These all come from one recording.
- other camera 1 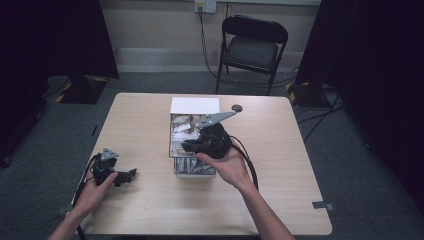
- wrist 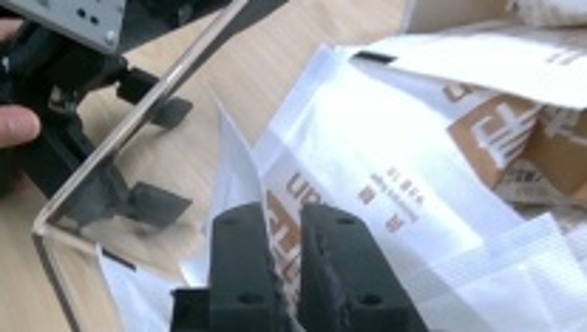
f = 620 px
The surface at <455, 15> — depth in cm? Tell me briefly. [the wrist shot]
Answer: I'd estimate 14.3 cm.
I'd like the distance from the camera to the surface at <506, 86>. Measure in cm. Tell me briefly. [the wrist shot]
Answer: Approximately 10.6 cm.
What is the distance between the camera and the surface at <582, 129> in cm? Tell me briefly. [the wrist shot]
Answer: That's 11.0 cm.
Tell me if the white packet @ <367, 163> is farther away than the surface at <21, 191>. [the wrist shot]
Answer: no
